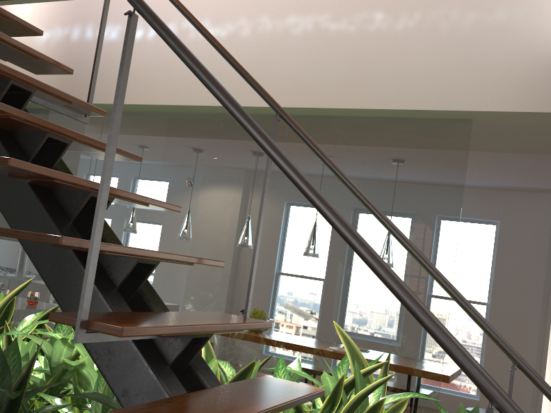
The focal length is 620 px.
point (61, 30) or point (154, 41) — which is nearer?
point (154, 41)

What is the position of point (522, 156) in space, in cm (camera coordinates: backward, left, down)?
(-495, -194, -40)

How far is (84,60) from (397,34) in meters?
2.11

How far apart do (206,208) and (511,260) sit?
15.9 feet

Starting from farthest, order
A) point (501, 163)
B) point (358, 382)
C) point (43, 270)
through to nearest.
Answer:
point (501, 163), point (358, 382), point (43, 270)

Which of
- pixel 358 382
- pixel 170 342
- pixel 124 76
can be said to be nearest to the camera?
pixel 124 76

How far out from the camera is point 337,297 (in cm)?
336

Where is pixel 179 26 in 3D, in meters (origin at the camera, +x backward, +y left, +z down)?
(-3.88, 0.60, -1.13)

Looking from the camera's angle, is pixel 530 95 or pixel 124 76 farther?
pixel 530 95

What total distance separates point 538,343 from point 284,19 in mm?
5293

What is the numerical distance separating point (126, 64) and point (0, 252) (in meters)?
3.55

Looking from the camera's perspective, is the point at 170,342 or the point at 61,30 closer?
the point at 170,342

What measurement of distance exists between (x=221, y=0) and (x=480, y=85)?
1.64m

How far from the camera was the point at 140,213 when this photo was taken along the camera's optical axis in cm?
396

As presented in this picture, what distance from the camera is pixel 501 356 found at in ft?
23.7

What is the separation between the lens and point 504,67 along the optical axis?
3063 mm

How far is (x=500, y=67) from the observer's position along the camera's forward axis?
3.07m

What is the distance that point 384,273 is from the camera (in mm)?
1019

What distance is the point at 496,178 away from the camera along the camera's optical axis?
595 cm

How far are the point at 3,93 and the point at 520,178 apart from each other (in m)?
4.96

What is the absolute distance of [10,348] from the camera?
7.14 ft

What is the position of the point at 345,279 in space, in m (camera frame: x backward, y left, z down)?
(-3.36, -0.38, 0.40)

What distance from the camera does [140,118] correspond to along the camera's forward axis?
4.07 metres
